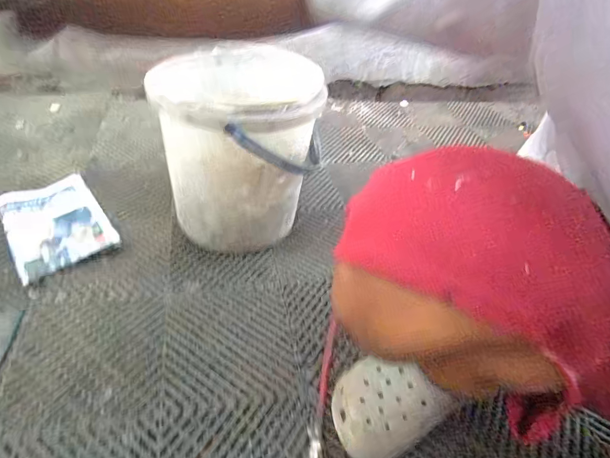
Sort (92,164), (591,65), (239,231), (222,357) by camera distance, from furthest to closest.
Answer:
(92,164), (239,231), (222,357), (591,65)

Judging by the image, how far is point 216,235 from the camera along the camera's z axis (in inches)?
26.62

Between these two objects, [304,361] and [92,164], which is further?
[92,164]

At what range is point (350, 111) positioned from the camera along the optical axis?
1.328 m

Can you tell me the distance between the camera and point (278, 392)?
1.754 ft

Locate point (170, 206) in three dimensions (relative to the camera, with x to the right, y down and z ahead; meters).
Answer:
(-0.311, -0.053, 0.799)

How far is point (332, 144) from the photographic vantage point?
1.114 metres

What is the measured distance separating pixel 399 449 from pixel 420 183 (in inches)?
15.60

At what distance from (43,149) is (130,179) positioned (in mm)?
290

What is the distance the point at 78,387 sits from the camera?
1.576 ft

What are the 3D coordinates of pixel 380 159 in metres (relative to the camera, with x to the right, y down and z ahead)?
(0.225, -0.211, 1.081)

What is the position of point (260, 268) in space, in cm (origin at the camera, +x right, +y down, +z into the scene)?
(-9.0, 7.8, 70.6)

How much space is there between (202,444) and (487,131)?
1.275 meters

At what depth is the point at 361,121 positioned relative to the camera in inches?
50.71

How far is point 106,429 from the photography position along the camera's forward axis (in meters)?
0.454

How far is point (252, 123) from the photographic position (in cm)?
49.8

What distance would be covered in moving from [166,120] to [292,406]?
1.552ft

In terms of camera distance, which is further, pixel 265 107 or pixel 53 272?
pixel 53 272

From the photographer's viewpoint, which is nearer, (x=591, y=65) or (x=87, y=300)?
(x=591, y=65)

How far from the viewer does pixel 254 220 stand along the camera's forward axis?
2.201 feet

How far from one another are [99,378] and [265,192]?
1.240ft

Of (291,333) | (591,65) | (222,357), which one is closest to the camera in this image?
(591,65)

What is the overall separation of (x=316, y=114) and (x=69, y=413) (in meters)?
0.544
